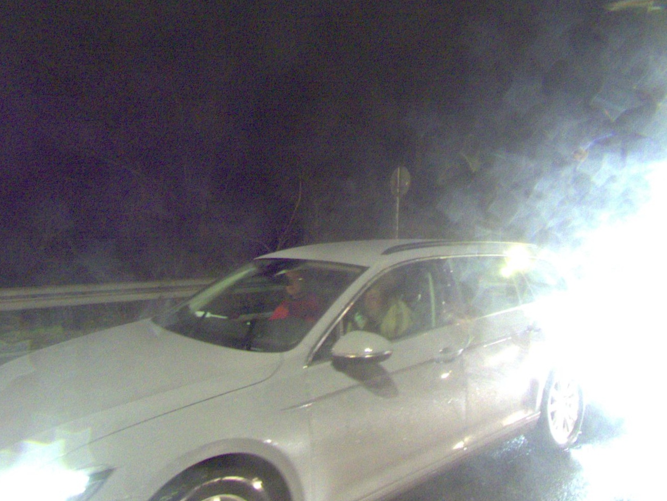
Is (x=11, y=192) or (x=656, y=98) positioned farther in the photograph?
(x=656, y=98)

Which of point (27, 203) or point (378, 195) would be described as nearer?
point (27, 203)

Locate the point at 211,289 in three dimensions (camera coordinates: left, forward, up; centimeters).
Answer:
(83, 349, -26)

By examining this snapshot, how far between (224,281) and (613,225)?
30.4m

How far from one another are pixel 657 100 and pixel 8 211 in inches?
1958

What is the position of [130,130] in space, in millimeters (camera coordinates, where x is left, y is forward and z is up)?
(5382, 13343, 3056)

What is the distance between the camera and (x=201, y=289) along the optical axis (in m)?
3.57

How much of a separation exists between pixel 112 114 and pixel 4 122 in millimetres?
2805

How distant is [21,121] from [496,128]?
21.2 m

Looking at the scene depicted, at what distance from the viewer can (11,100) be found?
13106 millimetres

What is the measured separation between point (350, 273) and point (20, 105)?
14.9 m

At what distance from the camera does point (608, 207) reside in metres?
32.6

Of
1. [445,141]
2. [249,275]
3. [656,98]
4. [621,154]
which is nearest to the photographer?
[249,275]

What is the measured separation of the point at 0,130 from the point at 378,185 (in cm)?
1492

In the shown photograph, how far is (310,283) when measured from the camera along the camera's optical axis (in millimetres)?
3584

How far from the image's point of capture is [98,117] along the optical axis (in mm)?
14265

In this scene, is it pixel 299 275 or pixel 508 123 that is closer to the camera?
pixel 299 275

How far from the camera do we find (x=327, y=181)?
16.3m

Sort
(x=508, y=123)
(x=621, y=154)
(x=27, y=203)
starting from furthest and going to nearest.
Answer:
(x=621, y=154) > (x=508, y=123) > (x=27, y=203)

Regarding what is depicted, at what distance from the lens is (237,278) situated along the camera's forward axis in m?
3.51

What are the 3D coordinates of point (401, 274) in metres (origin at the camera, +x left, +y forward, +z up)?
(-0.41, 3.15, -0.14)

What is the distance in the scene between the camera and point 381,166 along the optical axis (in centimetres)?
2332

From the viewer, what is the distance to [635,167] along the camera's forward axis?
29484 millimetres
